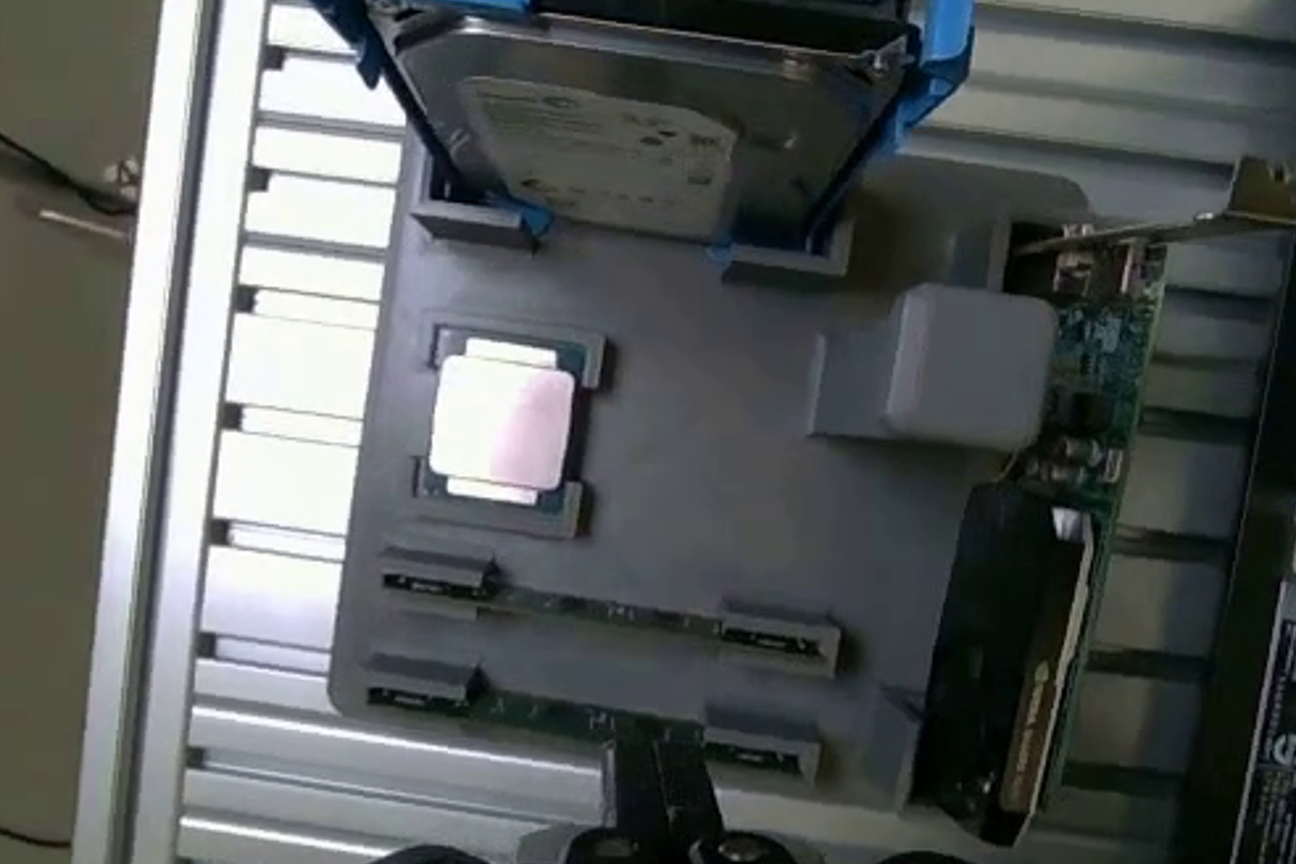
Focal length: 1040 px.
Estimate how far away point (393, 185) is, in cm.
34.7
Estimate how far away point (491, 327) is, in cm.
32.6
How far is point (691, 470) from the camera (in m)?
0.336
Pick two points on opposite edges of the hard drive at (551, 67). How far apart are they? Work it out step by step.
True size: about 11.2 cm
Edge pixels: (344, 36), (915, 122)
Size in pixels = sqrt((915 - 344)^2 + (122 - 36)^2) = 577 px
